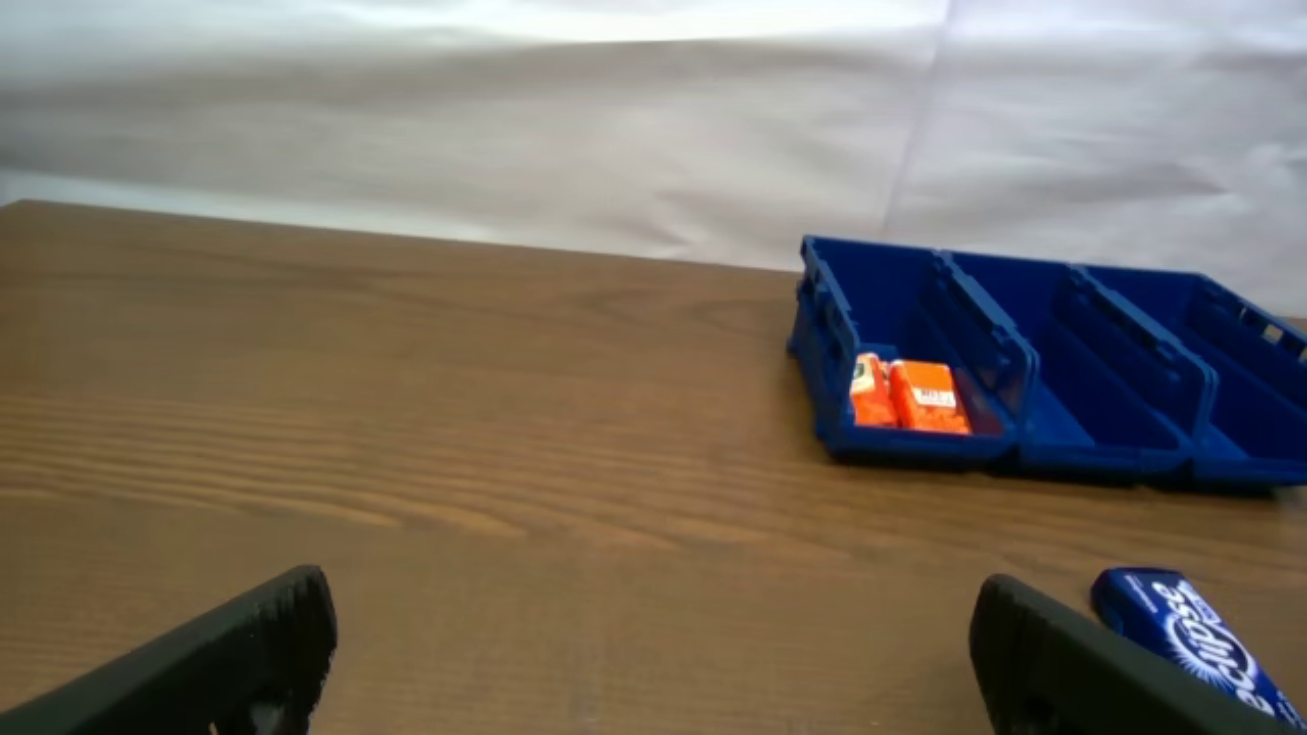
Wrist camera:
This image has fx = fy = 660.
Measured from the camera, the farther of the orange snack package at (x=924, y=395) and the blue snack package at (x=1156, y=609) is the orange snack package.
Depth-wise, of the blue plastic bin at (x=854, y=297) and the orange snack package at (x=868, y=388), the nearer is the orange snack package.
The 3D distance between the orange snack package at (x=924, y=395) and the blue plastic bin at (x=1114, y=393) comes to 13.2 centimetres.
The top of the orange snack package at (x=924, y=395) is 4.3 centimetres above the work surface.
